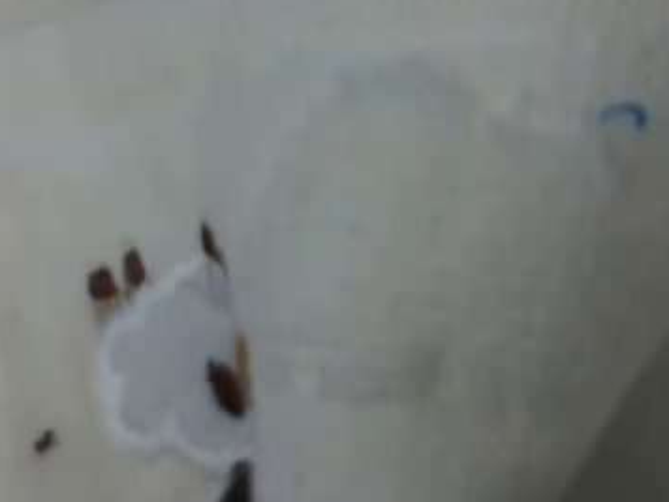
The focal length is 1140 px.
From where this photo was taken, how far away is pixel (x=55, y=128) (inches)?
Roughly 6.9 in
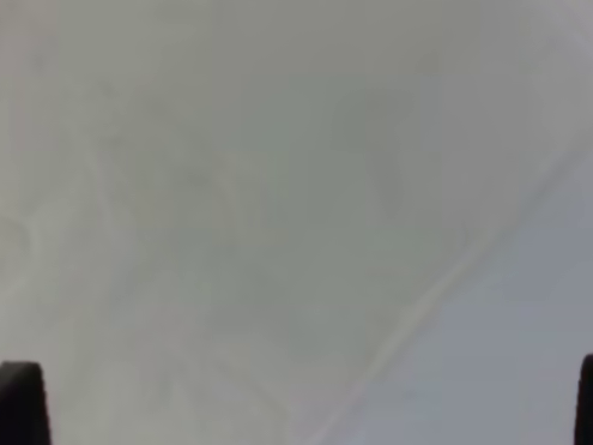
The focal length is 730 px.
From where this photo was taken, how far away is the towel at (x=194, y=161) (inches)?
Roughly 8.4 in
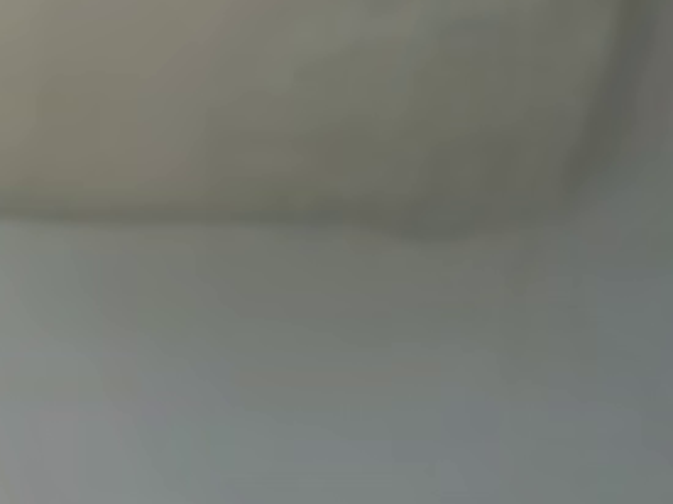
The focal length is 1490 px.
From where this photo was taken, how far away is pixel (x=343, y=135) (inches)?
Roughly 7.8 in
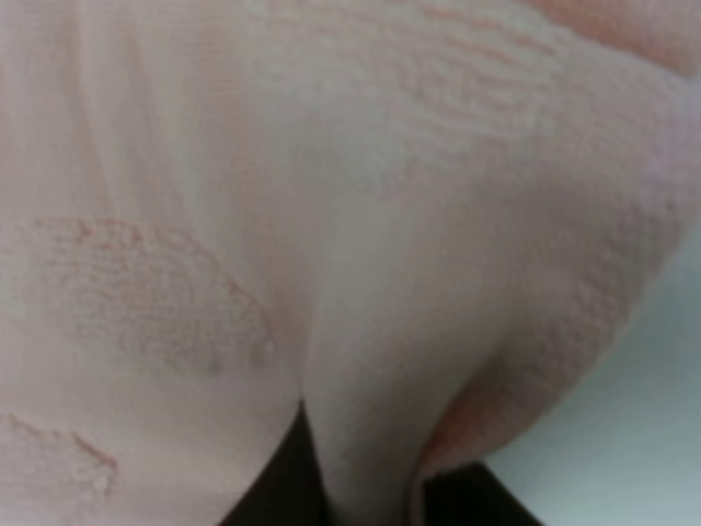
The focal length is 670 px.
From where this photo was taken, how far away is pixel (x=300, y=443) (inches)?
Roughly 3.9 in
